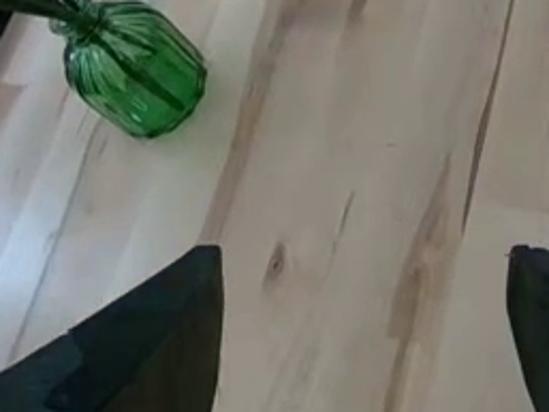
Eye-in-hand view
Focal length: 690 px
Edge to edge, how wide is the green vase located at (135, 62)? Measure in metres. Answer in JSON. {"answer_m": 0.081}
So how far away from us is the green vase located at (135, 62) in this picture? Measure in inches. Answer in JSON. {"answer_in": 14.3}
